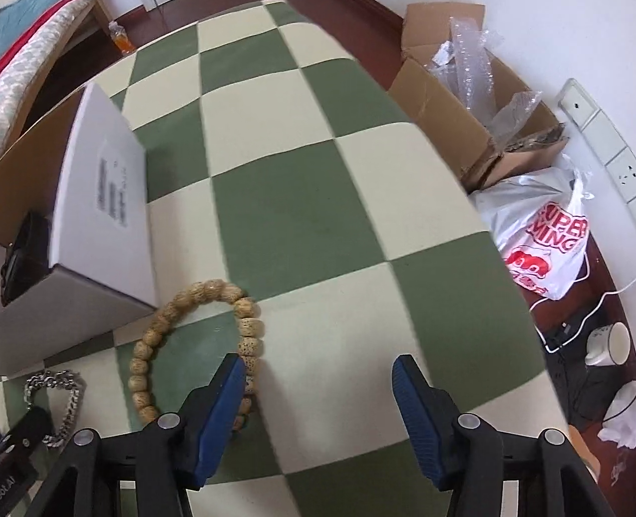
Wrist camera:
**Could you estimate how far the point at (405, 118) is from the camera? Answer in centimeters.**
17 centimeters

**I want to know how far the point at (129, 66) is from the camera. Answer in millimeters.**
229 millimeters

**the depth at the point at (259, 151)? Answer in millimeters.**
166 millimeters

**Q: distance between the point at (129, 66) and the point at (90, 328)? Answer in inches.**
11 inches

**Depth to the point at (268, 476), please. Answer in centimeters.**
11 centimeters

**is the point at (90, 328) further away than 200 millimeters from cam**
nope

